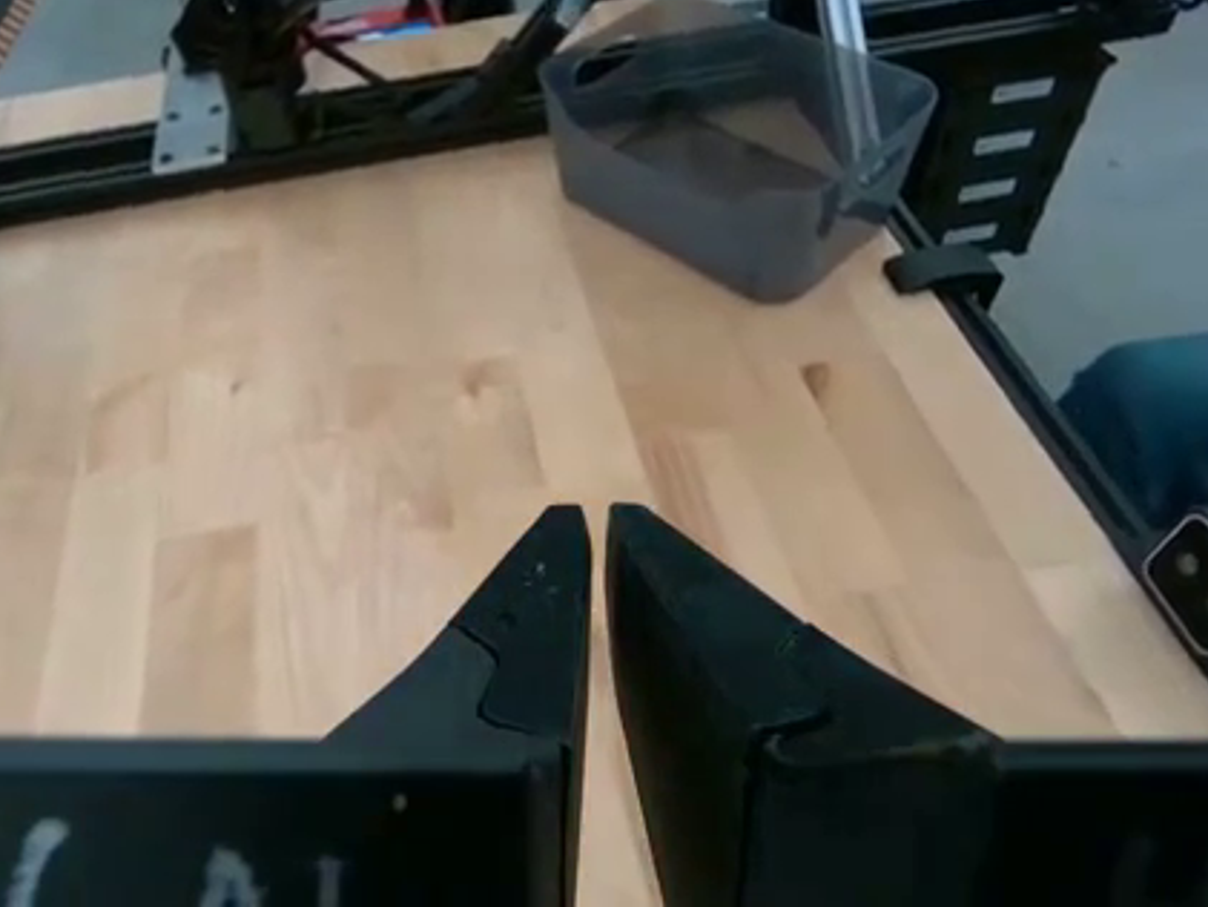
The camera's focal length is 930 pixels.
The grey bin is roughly 21.7 cm across.
